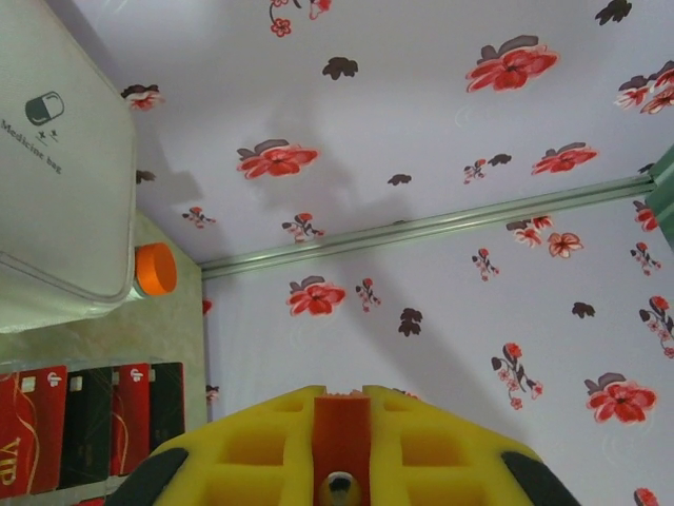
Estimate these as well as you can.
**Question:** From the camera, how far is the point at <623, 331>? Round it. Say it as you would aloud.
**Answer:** Seventy-six centimetres.

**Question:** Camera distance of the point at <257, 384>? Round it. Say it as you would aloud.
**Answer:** Seventy-nine centimetres.

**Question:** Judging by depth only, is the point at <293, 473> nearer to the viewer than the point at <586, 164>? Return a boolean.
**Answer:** True

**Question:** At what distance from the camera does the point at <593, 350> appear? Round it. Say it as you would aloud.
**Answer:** Seventy-five centimetres.

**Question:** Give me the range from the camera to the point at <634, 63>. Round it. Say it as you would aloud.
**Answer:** Fifty-seven centimetres.

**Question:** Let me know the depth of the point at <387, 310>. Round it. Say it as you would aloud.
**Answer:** Eighty-two centimetres.

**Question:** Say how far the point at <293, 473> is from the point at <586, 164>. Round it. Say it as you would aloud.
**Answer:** Ninety centimetres.

